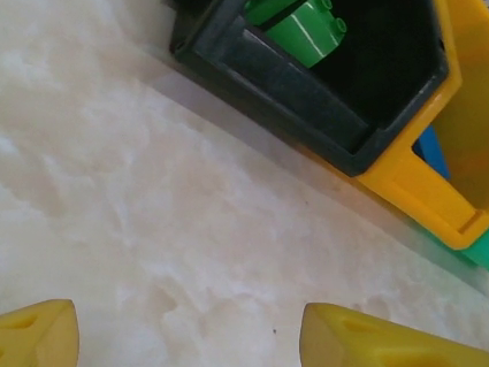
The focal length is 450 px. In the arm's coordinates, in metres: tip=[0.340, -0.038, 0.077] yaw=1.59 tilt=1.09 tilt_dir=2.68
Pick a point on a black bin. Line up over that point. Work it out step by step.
Black bin: at (280, 86)
Spot straight below the gripper: (50, 340)
Error right in the image ≈ 0.071 m
Error up in the image ≈ 0.104 m
Image right, in the arm's axes = (cos(yaw), sin(yaw)) = (cos(1.59), sin(1.59)) = (-0.019, 1.000)
Image up, in the arm's axes = (-sin(yaw), cos(yaw)) = (-1.000, -0.019)
Move = error right × image right + error up × image up = 0.071 × (-0.019, 1.000) + 0.104 × (-1.000, -0.019) = (-0.105, 0.069) m
Target = tip + move = (0.340, -0.038) + (-0.105, 0.069) = (0.235, 0.031) m
Length of the move = √((-0.105)² + 0.069²) = 0.126 m
Already lined up (within 0.02 m)? 0.126 ≥ 0.02, so no
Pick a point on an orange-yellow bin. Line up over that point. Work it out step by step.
Orange-yellow bin: at (475, 121)
Spot straight below the gripper: (50, 340)
Error right in the image ≈ 0.264 m
Error up in the image ≈ 0.151 m
Image right, in the arm's axes = (cos(yaw), sin(yaw)) = (cos(1.59), sin(1.59)) = (-0.019, 1.000)
Image up, in the arm's axes = (-sin(yaw), cos(yaw)) = (-1.000, -0.019)
Move = error right × image right + error up × image up = 0.264 × (-0.019, 1.000) + 0.151 × (-1.000, -0.019) = (-0.156, 0.261) m
Target = tip + move = (0.340, -0.038) + (-0.156, 0.261) = (0.184, 0.223) m
Length of the move = √((-0.156)² + 0.261²) = 0.304 m
Already lined up (within 0.02 m)? 0.304 ≥ 0.02, so no
